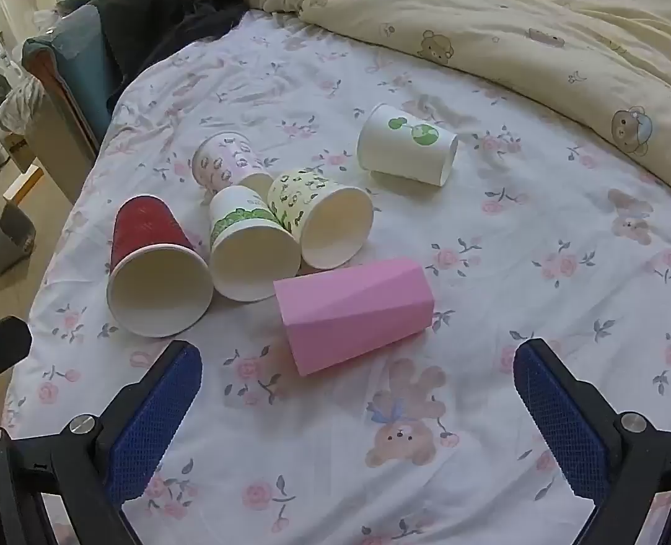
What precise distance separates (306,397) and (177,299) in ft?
0.435

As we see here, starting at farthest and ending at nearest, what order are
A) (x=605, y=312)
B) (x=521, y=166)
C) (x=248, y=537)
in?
(x=521, y=166), (x=605, y=312), (x=248, y=537)

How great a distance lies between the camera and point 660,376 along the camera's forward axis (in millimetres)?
188

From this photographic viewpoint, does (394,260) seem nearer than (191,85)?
Yes

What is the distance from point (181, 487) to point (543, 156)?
42.8cm

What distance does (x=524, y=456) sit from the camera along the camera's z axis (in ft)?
0.639

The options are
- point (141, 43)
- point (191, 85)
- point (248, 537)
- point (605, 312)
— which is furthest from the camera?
point (141, 43)

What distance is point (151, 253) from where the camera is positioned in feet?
0.816

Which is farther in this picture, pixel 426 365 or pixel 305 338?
pixel 426 365

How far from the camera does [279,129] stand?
0.449 metres

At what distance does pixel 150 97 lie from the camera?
21.28 inches

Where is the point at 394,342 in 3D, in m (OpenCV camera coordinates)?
(0.041, 0.050, 0.265)

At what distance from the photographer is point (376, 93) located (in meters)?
0.460

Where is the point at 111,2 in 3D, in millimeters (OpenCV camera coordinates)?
(-454, -509, 511)

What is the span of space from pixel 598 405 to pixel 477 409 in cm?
17.2

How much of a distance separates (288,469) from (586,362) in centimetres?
21.4

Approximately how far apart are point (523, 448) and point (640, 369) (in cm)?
10.4

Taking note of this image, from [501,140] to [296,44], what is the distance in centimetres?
44.1

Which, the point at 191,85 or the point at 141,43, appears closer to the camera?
the point at 191,85

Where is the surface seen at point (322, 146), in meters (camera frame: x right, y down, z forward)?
(-0.016, -0.142, 0.416)

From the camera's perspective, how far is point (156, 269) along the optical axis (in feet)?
0.870

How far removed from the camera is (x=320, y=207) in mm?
278

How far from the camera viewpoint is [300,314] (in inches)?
8.77
